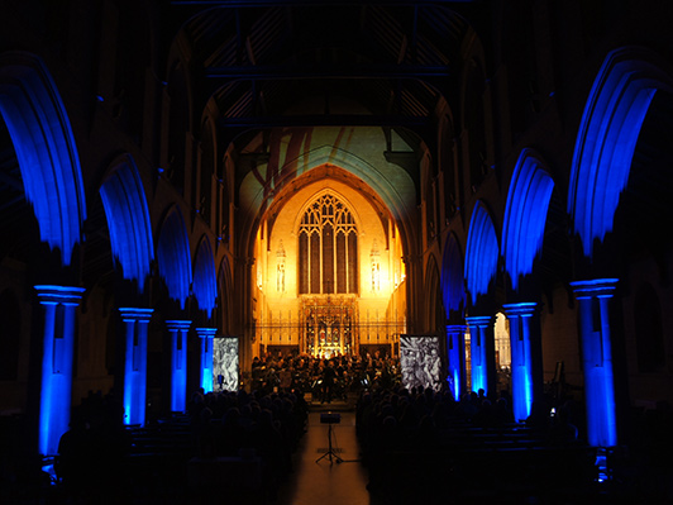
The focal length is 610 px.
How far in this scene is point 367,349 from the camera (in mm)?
31011

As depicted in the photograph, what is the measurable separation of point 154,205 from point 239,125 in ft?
23.5

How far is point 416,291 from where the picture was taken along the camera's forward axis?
78.1 feet

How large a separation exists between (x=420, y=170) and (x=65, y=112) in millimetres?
17151

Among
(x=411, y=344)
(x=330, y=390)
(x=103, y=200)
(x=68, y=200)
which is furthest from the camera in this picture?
(x=330, y=390)

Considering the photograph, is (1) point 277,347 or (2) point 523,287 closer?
(2) point 523,287

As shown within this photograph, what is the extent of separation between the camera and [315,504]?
7.76 metres

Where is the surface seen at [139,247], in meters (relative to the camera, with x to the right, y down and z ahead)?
(-3.83, -0.10, 11.81)

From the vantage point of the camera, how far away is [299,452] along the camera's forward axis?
476 inches

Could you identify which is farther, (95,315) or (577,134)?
(95,315)

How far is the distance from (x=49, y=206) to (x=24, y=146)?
880 millimetres

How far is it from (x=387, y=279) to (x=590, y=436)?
80.9ft

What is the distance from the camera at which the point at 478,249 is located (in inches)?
590

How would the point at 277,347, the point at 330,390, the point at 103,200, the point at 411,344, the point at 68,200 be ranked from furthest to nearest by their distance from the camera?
the point at 277,347
the point at 330,390
the point at 411,344
the point at 103,200
the point at 68,200

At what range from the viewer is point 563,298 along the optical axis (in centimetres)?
1939

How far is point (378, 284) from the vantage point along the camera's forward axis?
32.9m

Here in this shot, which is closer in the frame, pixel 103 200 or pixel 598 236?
pixel 598 236

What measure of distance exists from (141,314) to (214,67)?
7.08 m

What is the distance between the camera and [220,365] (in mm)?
18560

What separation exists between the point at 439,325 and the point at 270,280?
13.2 m

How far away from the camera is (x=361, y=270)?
33.0 metres

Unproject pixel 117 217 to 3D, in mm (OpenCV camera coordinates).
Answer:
(-4143, -669, 11433)

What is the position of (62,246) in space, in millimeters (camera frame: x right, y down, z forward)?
(-3831, -89, 8461)
